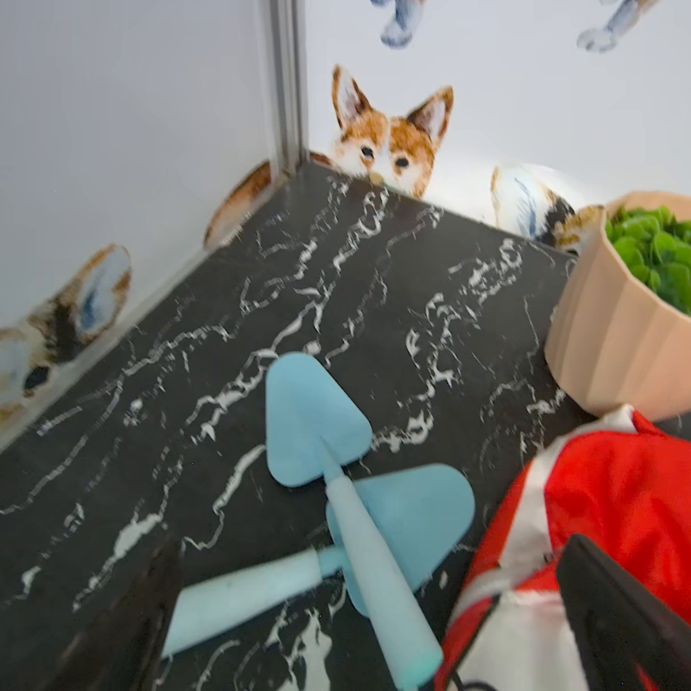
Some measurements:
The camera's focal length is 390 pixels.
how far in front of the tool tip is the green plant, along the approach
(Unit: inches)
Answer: Approx. 6.5 inches.
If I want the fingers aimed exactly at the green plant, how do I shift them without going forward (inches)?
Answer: Adjust 7.3 inches right and 0.9 inches up.
